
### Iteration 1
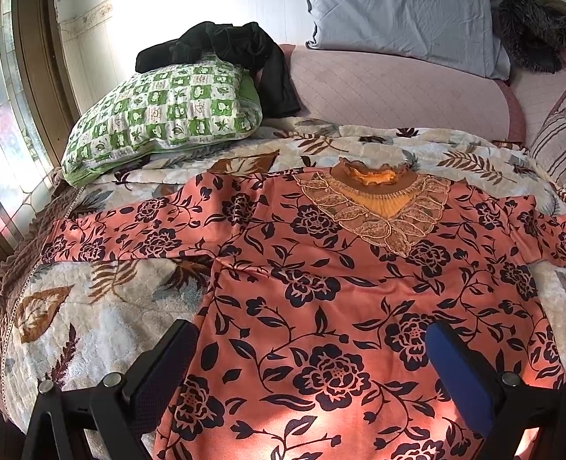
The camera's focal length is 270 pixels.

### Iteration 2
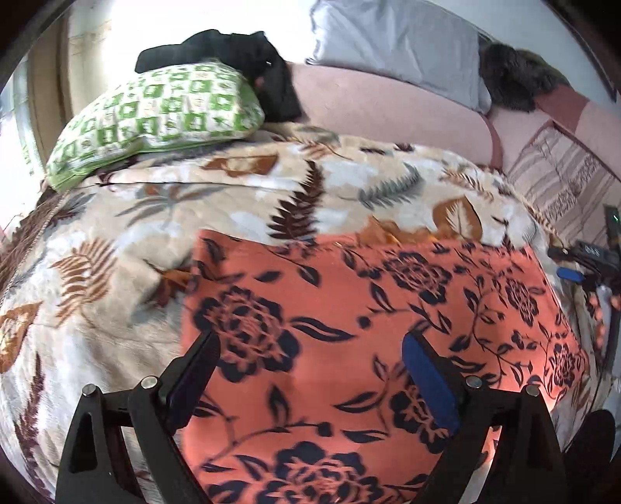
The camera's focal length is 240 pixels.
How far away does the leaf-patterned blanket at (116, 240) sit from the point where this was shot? About 23.5 cm
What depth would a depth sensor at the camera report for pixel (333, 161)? About 41.6 cm
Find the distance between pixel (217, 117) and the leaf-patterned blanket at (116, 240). About 26.9 cm
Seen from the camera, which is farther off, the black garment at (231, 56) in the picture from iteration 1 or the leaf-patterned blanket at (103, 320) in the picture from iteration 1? The black garment
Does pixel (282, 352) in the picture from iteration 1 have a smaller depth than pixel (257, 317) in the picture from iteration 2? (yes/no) No
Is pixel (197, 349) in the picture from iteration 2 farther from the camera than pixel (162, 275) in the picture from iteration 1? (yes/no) No
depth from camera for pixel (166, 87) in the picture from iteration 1 About 48.4 cm
